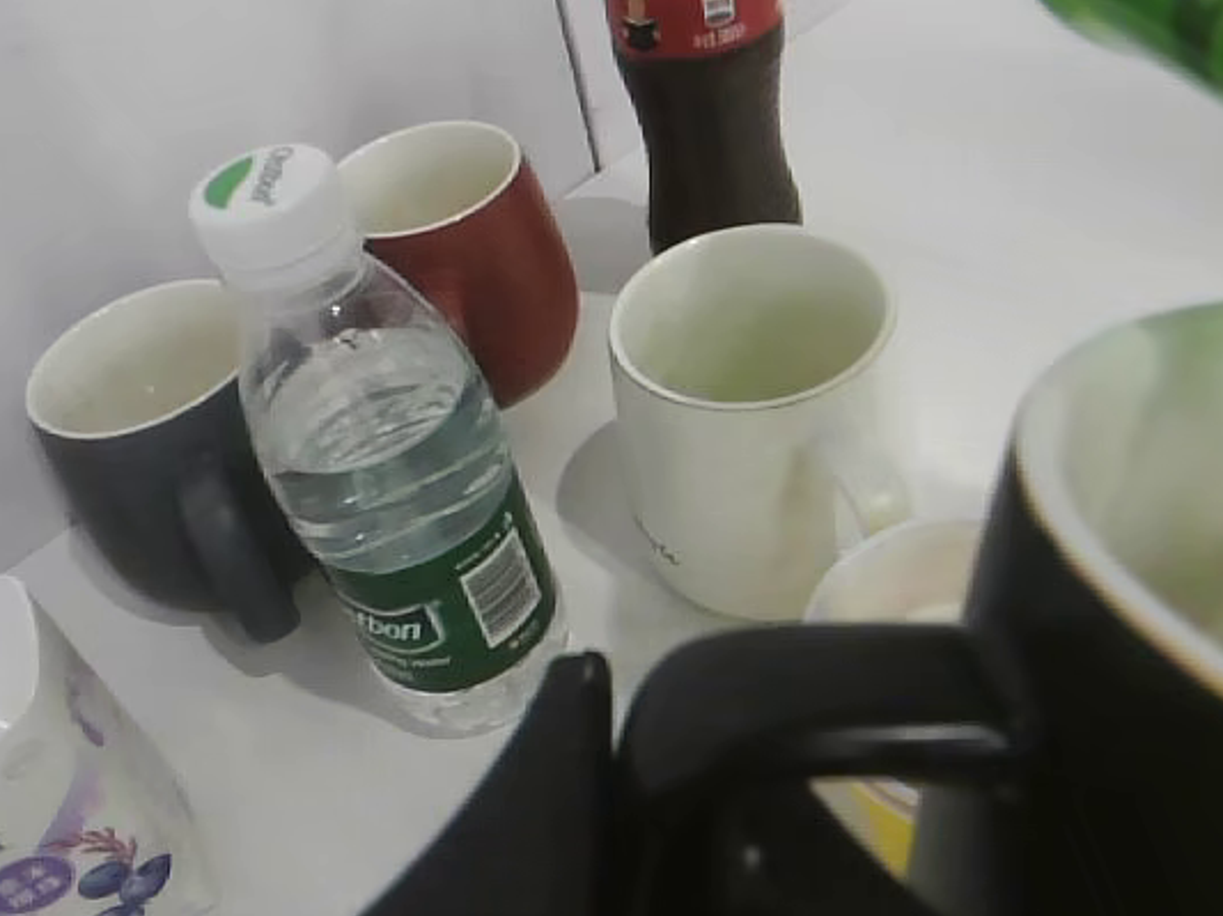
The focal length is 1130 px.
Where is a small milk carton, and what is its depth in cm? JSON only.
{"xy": [5, 797], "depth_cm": 25.1}
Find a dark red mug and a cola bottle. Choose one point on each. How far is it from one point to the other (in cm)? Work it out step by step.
Dark red mug: at (464, 223), depth ≈ 38.4 cm
Cola bottle: at (705, 63), depth ≈ 37.2 cm
Difference in the image plane ≈ 9.5 cm
Depth difference = 38.4 − 37.2 = 1.2 cm
Straight-line distance = √(difference in the image plane² + depth difference²) = √(9.5² + 1.2²) = 9.6 cm
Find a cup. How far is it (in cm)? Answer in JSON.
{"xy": [1164, 682], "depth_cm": 7.3}
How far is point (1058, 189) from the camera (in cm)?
46.6
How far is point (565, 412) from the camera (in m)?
0.42
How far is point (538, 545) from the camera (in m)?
0.31
